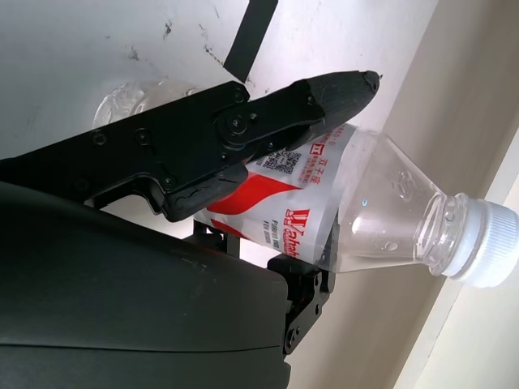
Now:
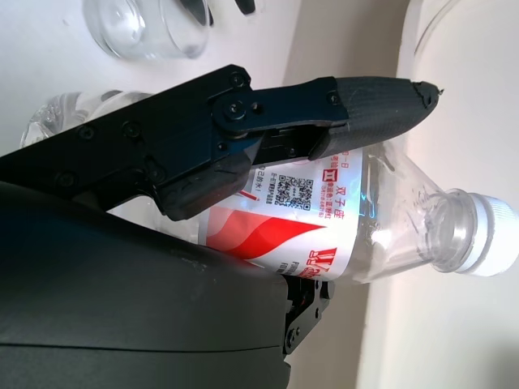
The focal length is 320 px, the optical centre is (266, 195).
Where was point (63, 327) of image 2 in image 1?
on the gripper
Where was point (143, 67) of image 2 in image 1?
out of view
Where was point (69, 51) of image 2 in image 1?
out of view
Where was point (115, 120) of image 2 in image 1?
on the gripper
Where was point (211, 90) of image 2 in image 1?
on the gripper
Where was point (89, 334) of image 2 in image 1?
on the gripper
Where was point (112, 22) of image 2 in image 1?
out of view
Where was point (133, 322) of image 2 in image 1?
on the gripper
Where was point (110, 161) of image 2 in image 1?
on the gripper
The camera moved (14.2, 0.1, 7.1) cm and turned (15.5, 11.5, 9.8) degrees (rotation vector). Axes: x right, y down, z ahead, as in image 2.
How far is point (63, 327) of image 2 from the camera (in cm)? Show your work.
In image 1: it moves with the camera, so can't triangulate
Depth by eye ≈ 4.9 cm
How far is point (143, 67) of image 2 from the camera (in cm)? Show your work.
In image 1: out of view, so can't triangulate
Depth by eye ≈ 33.9 cm
